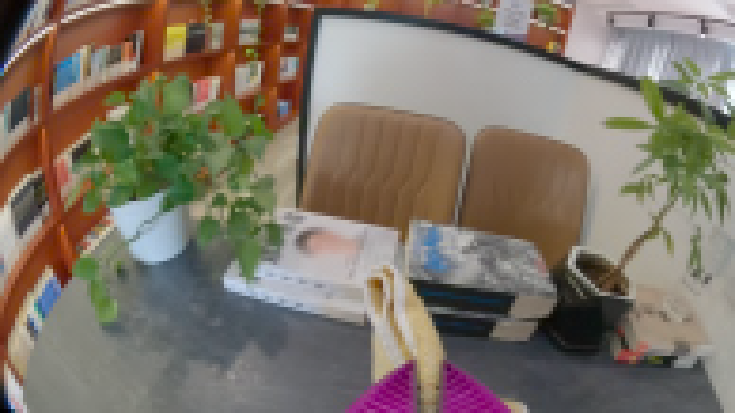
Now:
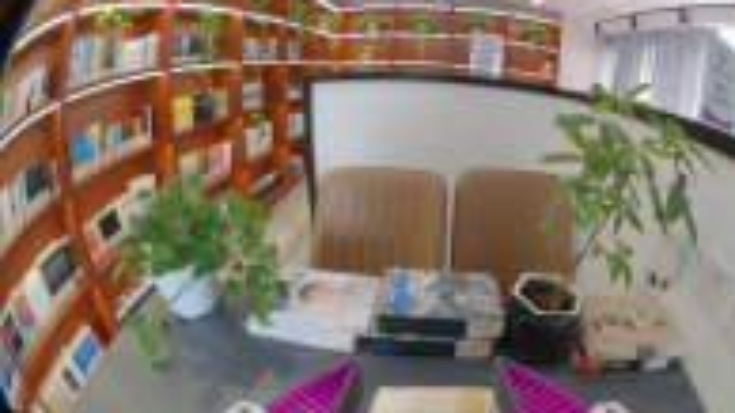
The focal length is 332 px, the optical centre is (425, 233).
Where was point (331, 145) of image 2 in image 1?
[331, 84]
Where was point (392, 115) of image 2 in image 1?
[403, 60]
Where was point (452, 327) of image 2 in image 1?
[497, 302]
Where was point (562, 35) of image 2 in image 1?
[573, 19]
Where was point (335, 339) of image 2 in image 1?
[342, 305]
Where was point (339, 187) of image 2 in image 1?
[342, 124]
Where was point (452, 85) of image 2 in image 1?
[473, 39]
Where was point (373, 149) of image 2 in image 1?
[376, 94]
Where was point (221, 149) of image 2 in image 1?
[208, 83]
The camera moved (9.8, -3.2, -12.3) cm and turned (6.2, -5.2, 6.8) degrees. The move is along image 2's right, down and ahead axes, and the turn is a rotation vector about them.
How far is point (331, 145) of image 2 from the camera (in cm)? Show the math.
Same point in image 1: (331, 84)
Lens distortion: too large to triangulate
Depth by eye ≈ 148.9 cm
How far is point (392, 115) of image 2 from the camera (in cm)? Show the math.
Same point in image 1: (403, 60)
Lens distortion: too large to triangulate
Depth by eye ≈ 142.2 cm
